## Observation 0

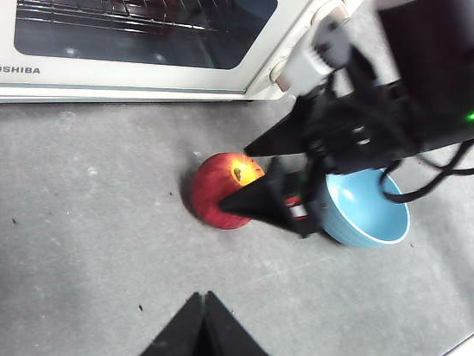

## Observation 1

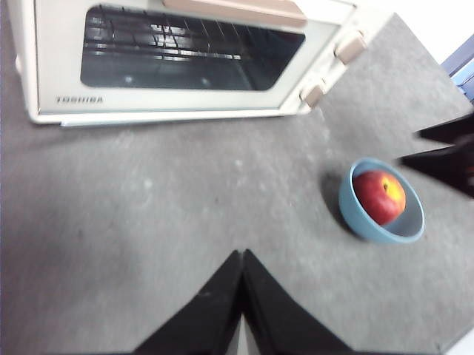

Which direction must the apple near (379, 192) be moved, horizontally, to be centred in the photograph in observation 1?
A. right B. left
B.
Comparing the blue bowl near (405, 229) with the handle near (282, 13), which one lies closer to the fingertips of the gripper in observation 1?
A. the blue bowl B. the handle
B.
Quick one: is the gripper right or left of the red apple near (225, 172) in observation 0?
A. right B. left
B.
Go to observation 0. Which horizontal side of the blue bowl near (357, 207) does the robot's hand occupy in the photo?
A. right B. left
B.
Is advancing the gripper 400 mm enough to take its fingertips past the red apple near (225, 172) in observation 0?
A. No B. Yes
B.
